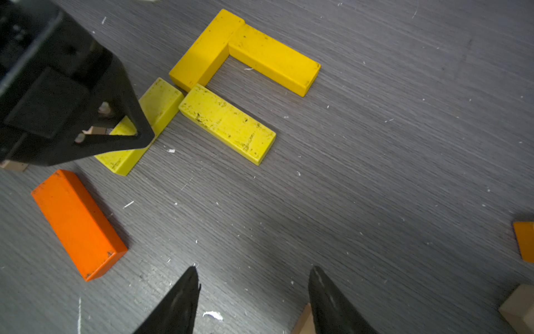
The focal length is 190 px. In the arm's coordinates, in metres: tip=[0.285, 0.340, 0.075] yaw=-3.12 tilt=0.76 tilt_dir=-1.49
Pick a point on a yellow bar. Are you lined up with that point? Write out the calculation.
Yellow bar: pixel (274, 58)
Spot straight below the gripper: (263, 258)
Gap right in the image ≈ 0.010 m
Gap up in the image ≈ 0.170 m
Image right, in the arm's axes = (cos(yaw), sin(yaw)) = (cos(-3.12), sin(-3.12)) = (-1.000, -0.022)
Image up, in the arm's axes = (-sin(yaw), cos(yaw)) = (0.022, -1.000)
Move = gap right × image right + gap up × image up = 0.010 × (-1.000, -0.022) + 0.170 × (0.022, -1.000) = (-0.006, -0.170) m
New position = tip + move = (0.285, 0.340) + (-0.006, -0.170) = (0.279, 0.170) m
Distance to move = √((-0.006)² + (-0.170)²) = 0.170 m
Lined up (within 0.02 m)? 0.170 ≥ 0.02, so no
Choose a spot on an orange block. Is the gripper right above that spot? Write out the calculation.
Orange block: pixel (78, 222)
Spot straight below the gripper: (263, 258)
Gap right in the image ≈ -0.148 m
Gap up in the image ≈ 0.024 m
Image right, in the arm's axes = (cos(yaw), sin(yaw)) = (cos(-3.12), sin(-3.12)) = (-1.000, -0.022)
Image up, in the arm's axes = (-sin(yaw), cos(yaw)) = (0.022, -1.000)
Move = gap right × image right + gap up × image up = -0.148 × (-1.000, -0.022) + 0.024 × (0.022, -1.000) = (0.149, -0.021) m
New position = tip + move = (0.285, 0.340) + (0.149, -0.021) = (0.434, 0.319) m
Distance to move = √(0.149² + (-0.021)²) = 0.150 m
Lined up (within 0.02 m)? 0.150 ≥ 0.02, so no
